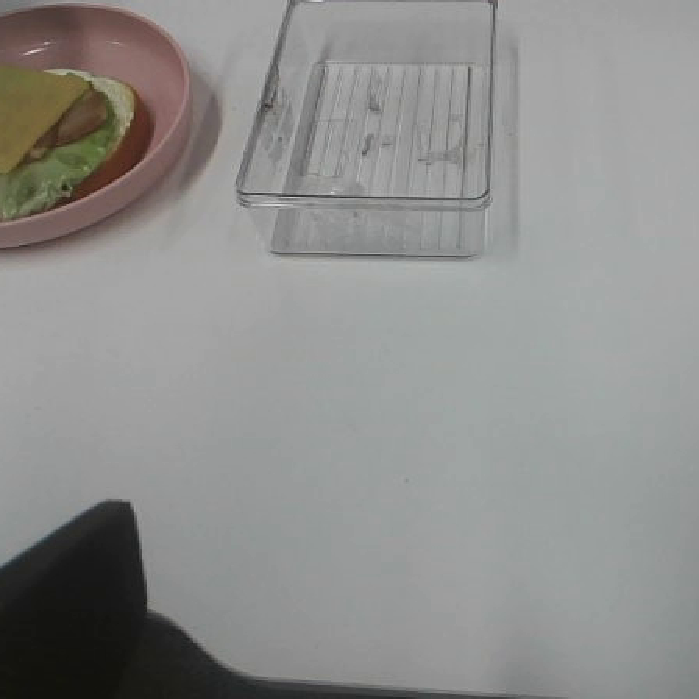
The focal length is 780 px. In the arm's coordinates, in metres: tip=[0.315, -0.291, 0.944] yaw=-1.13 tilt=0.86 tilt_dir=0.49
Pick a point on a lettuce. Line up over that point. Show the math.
Lettuce: at (36, 186)
Spot straight below the gripper: (447, 681)
Error right in the picture ~ -0.224 m
Error up in the picture ~ 0.259 m
Picture right, in the arm's axes = (cos(yaw), sin(yaw)) = (cos(-1.13), sin(-1.13)) = (0.427, -0.904)
Picture up, in the arm's axes = (-sin(yaw), cos(yaw)) = (0.904, 0.427)
Move = error right * picture right + error up * picture up = -0.224 * (0.427, -0.904) + 0.259 * (0.904, 0.427) = (0.138, 0.313) m
Goal = tip + move = (0.315, -0.291) + (0.138, 0.313) = (0.453, 0.022) m
Length of the move = sqrt(0.138**2 + 0.313**2) = 0.342 m
Lined up before the move (within 0.02 m)? 0.342 >= 0.02, so no
